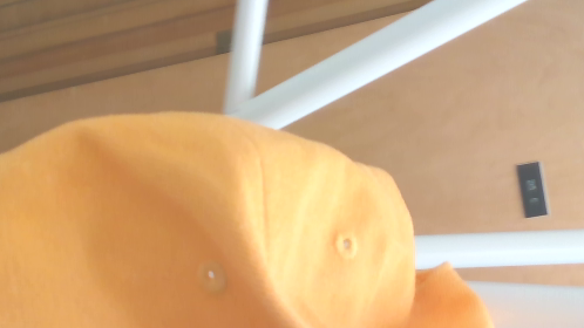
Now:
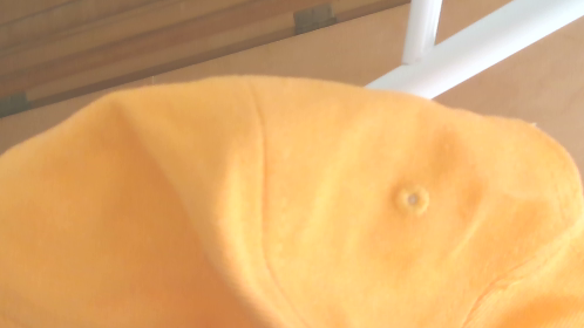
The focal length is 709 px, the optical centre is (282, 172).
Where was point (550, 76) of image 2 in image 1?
[455, 107]
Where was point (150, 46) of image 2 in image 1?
[72, 57]
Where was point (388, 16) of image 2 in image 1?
[306, 42]
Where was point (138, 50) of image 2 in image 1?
[60, 61]
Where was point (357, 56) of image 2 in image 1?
[275, 79]
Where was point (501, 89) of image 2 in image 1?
[410, 117]
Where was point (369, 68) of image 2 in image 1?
hidden
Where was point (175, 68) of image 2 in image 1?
[96, 81]
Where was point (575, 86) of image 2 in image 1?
[477, 116]
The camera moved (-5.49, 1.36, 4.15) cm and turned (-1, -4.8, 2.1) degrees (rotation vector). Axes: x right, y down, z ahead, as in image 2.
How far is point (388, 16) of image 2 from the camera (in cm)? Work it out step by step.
In image 1: (306, 42)
Lens distortion: small
Without the rotation = (306, 42) rotated by (1, 4.8, -2.1) degrees = (361, 26)
Disparity in x = 361 - 388 = -27 px
Pixels from centre = 361 - 282 = 79 px
Depth = (focal length × move right - pixels from centre × move ahead) / disparity = (709 × (-5.49) - 79 × 4.15) / (-27) = (-3892.41 - 327.85) / (-27) = -4220.26 / (-27) = 156.3 cm
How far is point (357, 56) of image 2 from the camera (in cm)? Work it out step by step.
In image 1: (275, 79)
Lens distortion: small
Without the rotation = (275, 79) rotated by (1, 4.8, -2.1) degrees = (331, 65)
Disparity in x = 331 - 357 = -26 px
Pixels from centre = 331 - 282 = 49 px
Depth = (focal length × move right - pixels from centre × move ahead) / disparity = (709 × (-5.49) - 49 × 4.15) / (-26) = (-3892.41 - 203.35) / (-26) = -4095.76 / (-26) = 157.5 cm
